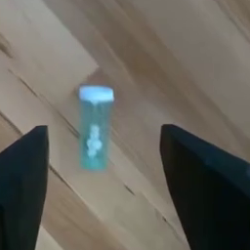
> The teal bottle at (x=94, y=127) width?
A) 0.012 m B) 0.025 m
B
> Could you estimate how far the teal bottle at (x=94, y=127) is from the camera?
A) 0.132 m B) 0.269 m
B
